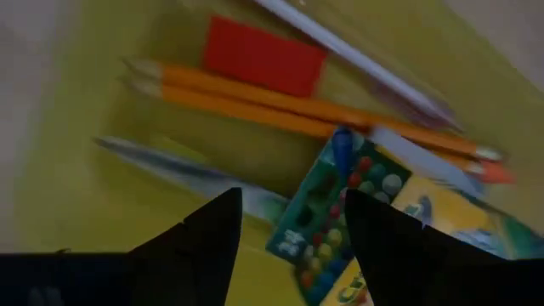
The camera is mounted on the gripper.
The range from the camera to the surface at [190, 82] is 10.8 centimetres.
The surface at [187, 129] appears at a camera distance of 11.8 centimetres.
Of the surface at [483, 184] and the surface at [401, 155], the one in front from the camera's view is the surface at [401, 155].
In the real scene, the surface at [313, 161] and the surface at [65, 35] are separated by 11.2 centimetres, point to point.
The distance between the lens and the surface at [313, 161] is 13.0 centimetres.
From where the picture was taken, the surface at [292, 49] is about 10.8 centimetres away.
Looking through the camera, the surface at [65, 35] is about 10.3 centimetres away.
